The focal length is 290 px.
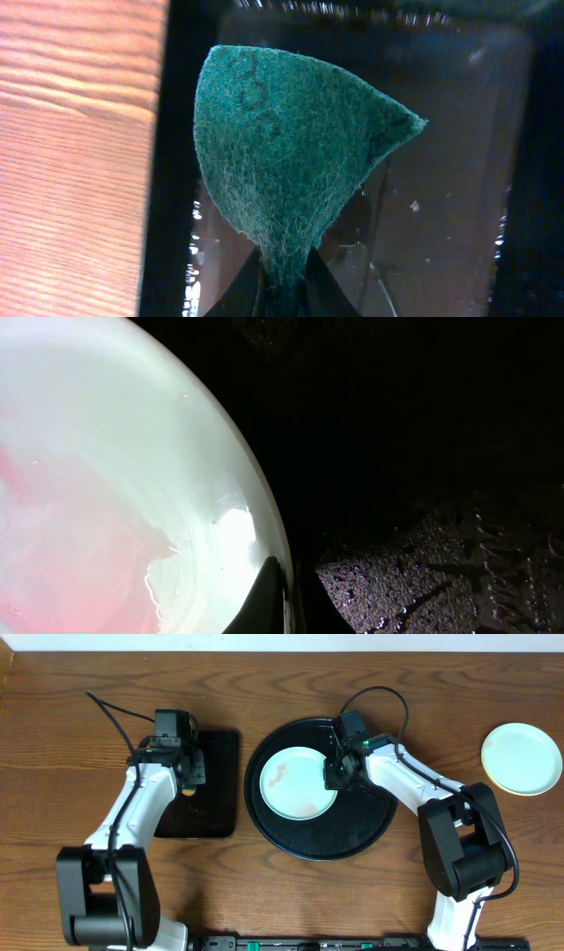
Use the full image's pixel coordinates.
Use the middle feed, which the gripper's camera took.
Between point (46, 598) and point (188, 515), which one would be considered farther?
point (46, 598)

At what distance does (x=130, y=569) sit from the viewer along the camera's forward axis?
0.393 feet

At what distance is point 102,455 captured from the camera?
10.8 cm

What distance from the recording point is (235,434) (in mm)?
99

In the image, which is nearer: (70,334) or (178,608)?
(70,334)

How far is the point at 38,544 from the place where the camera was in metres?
0.126

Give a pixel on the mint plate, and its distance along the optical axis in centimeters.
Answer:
(132, 493), 11.0 centimeters

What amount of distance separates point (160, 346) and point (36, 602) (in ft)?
0.438

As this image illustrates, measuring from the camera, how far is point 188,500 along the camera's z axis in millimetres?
107

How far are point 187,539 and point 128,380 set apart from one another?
6.2 centimetres

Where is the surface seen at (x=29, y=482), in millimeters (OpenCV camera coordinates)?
(-106, 4, 120)

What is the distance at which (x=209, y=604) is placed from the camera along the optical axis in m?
0.118

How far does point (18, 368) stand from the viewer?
10.6 cm

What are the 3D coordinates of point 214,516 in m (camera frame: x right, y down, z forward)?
(-0.024, 0.016, 0.107)

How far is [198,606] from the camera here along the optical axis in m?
0.119

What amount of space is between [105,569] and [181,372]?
9.0cm

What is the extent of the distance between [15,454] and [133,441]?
58mm
